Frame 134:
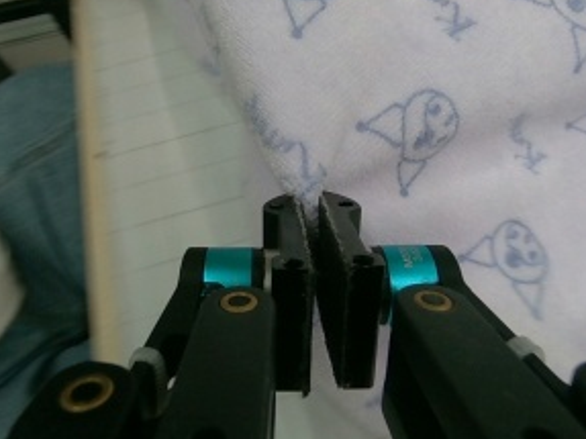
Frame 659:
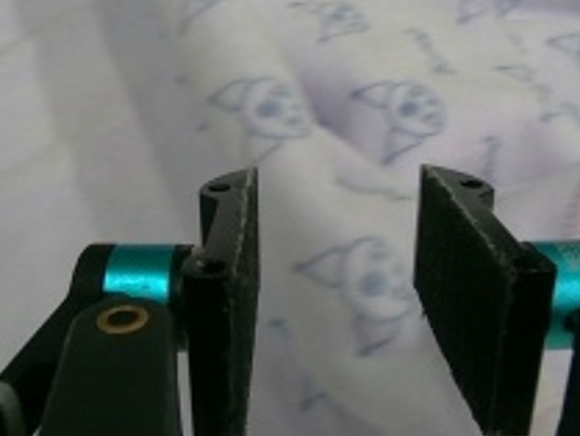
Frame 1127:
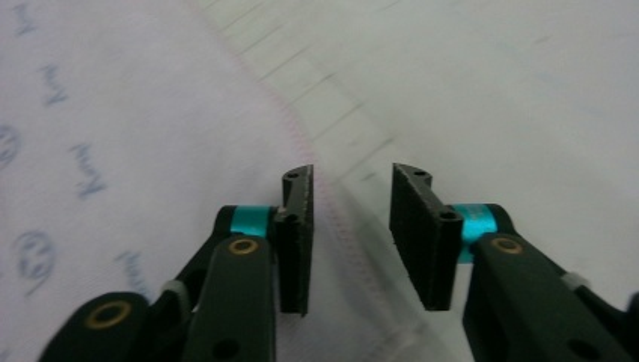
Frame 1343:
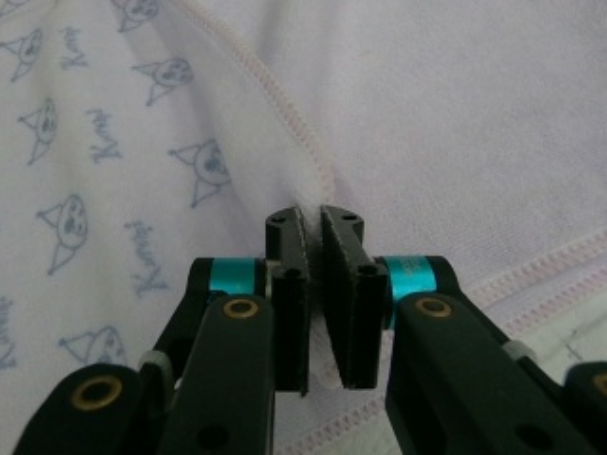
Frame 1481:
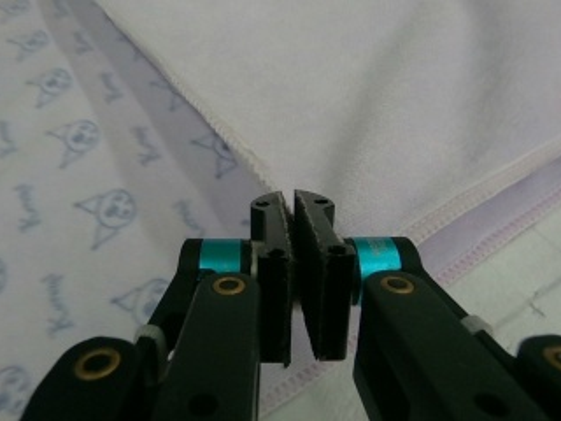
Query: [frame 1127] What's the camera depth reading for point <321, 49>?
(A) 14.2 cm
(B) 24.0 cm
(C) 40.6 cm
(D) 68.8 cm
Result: (A)
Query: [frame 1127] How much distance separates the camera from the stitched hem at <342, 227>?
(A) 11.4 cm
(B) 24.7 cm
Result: (A)
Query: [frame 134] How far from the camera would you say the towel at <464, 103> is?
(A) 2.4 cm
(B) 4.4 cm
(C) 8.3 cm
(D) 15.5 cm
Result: (D)
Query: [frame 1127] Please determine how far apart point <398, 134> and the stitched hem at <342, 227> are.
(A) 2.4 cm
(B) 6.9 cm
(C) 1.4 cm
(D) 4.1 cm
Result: (D)
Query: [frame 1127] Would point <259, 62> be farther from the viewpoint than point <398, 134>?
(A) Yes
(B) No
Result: (A)
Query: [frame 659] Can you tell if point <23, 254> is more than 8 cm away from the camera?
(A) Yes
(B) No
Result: (A)
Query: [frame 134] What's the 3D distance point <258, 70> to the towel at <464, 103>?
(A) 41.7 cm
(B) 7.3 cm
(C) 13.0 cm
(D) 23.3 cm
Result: (B)
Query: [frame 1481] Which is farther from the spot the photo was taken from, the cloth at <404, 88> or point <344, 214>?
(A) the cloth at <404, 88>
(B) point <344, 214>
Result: (A)
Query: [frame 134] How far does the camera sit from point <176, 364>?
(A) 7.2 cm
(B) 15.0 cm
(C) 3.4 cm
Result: (A)
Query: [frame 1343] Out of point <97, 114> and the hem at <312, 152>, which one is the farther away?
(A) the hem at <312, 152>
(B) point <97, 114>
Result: (B)
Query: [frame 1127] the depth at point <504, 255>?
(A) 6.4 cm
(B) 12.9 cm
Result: (A)
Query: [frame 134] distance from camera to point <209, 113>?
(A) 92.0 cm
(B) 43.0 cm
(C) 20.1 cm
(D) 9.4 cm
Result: (C)
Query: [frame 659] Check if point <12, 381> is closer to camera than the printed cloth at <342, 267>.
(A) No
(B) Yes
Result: (B)
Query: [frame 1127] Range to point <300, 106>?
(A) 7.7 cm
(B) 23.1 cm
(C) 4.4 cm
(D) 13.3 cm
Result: (D)
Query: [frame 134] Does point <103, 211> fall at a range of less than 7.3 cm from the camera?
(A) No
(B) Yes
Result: (A)
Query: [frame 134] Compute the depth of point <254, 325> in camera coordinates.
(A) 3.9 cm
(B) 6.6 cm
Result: (B)
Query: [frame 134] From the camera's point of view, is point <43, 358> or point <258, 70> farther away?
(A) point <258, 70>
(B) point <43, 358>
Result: (B)
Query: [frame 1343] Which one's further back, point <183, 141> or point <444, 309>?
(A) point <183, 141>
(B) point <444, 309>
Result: (A)
